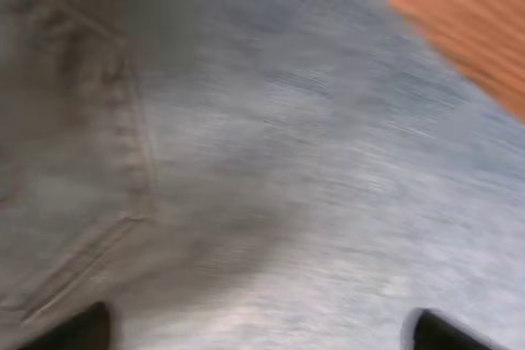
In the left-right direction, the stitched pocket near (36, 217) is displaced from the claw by 8.6cm left.
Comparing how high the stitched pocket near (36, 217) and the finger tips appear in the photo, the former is higher.
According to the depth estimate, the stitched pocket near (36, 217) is 13.2cm from the camera.
